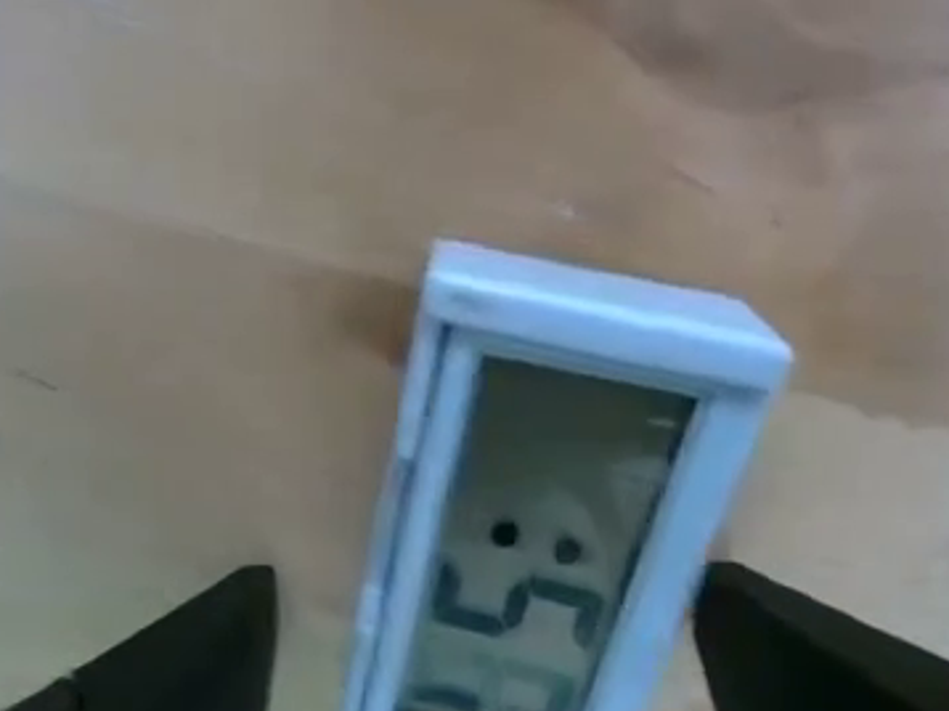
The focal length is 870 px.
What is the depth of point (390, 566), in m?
0.096
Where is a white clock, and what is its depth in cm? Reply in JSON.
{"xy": [597, 378], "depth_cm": 8.3}
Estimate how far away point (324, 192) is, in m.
0.089
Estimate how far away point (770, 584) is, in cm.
9.6
